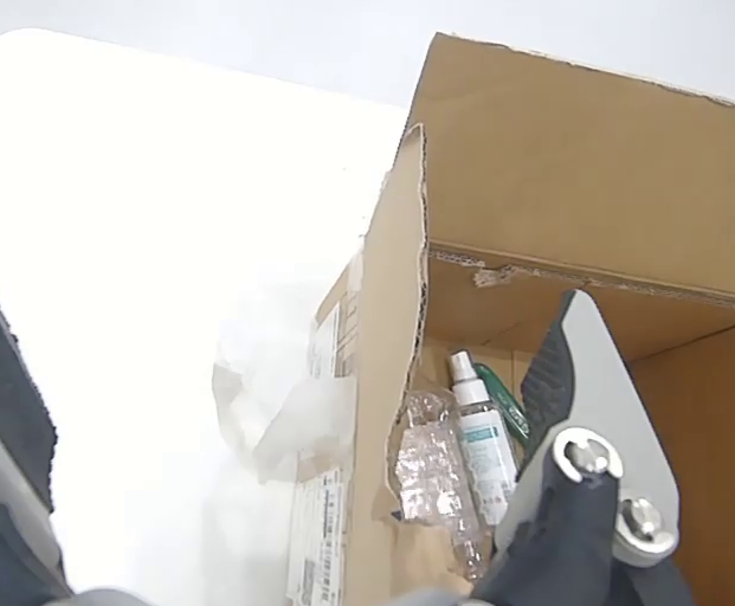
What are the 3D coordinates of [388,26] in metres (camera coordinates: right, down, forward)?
(0.060, -0.730, 1.473)

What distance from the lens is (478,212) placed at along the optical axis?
1.174ft

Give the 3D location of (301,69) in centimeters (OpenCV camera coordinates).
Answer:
(-15.7, -57.1, 134.2)

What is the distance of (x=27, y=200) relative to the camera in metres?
0.443

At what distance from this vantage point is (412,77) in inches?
56.77

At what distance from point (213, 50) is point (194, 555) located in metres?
1.203

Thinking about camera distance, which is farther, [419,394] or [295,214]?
[295,214]

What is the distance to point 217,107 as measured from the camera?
1.737 ft

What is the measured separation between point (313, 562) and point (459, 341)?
0.229m

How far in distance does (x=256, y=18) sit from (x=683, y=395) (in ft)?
4.192

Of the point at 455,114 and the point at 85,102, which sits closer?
the point at 455,114

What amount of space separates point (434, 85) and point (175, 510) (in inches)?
13.44

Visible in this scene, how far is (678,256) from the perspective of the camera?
1.304 ft

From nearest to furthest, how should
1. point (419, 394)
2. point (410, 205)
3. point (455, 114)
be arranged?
point (410, 205)
point (455, 114)
point (419, 394)

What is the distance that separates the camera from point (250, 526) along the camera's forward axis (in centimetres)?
42.5

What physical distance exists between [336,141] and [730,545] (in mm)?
453

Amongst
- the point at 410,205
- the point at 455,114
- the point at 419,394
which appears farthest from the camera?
the point at 419,394

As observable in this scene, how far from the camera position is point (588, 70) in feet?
1.044

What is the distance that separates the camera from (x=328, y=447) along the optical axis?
1.182ft

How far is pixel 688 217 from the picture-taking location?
1.250 ft

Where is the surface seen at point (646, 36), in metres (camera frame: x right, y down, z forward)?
(0.843, -0.806, 1.773)

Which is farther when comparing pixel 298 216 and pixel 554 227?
pixel 298 216

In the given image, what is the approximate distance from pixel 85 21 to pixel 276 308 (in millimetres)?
1130
